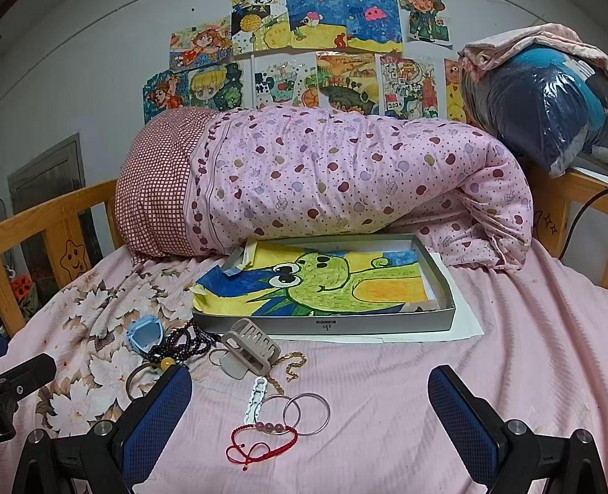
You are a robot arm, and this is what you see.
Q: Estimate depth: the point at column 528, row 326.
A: 27.3 cm.
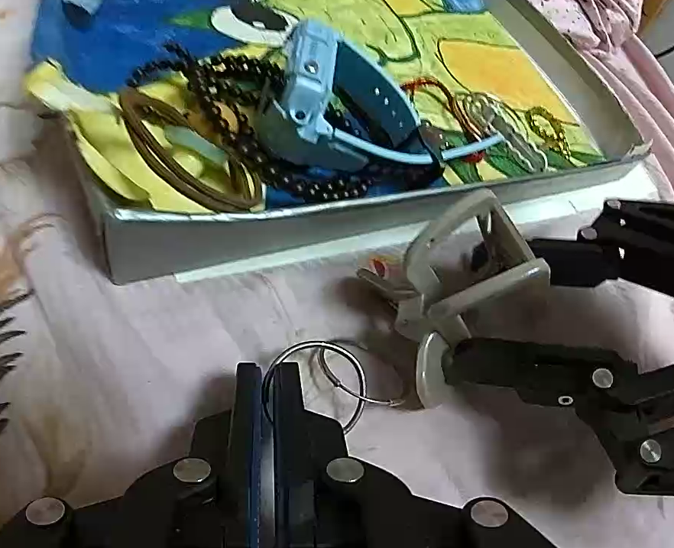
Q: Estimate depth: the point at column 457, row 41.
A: 29.6 cm.
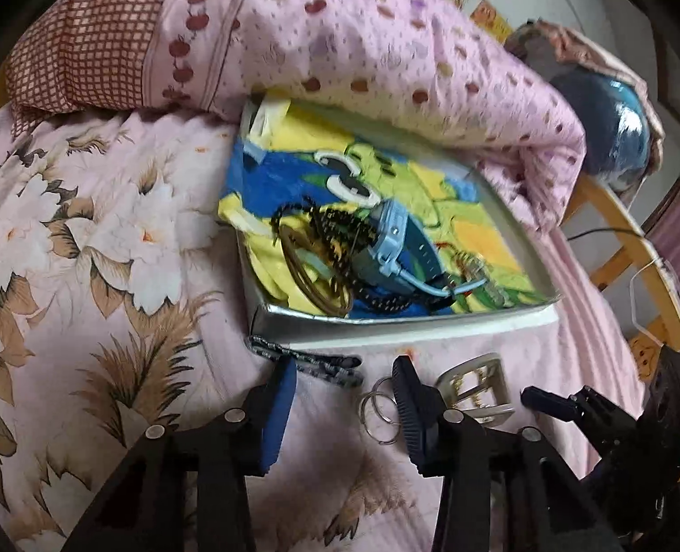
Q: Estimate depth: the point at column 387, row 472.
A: 10.4 cm.
